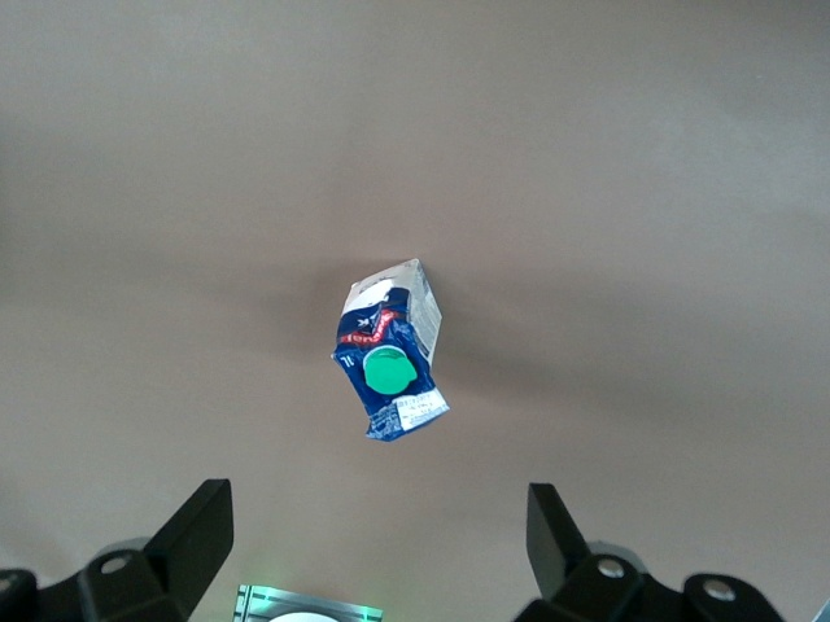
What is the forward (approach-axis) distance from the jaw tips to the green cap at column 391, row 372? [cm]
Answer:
17.5 centimeters
